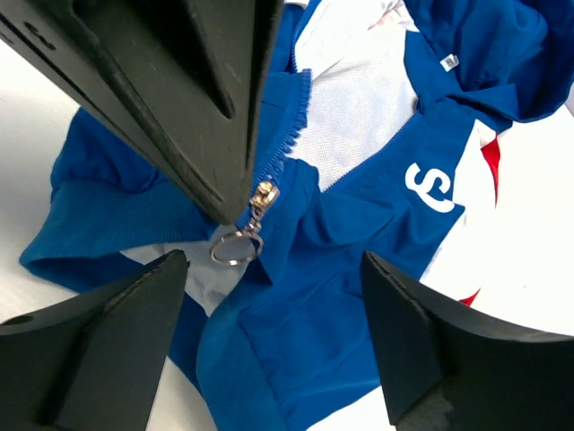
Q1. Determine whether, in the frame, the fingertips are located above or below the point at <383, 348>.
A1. Above.

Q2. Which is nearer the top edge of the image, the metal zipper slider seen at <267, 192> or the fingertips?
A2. The metal zipper slider seen at <267, 192>.

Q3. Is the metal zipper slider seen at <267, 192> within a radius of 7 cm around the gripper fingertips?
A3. Yes.

